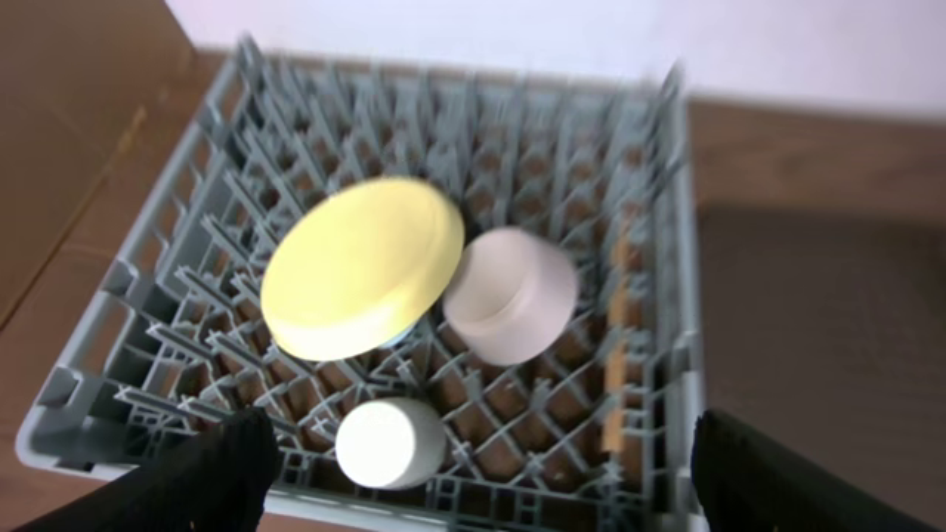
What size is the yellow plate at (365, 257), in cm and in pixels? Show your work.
Physical size ≈ 17.2 cm
Edges: (265, 320), (459, 215)
Size in the image = √((459 - 265)² + (320 - 215)²) = 221 px
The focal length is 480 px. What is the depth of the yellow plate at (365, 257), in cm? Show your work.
Distance = focal length × physical size / size in the image = 480 × 17.2 / 221 = 37.4 cm
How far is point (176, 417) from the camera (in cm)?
43.0
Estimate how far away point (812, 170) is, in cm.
54.6
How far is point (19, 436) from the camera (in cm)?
35.1
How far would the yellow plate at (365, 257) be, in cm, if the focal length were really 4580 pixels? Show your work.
Distance = focal length × physical size / size in the image = 4580 × 17.2 / 221 = 356.5 cm
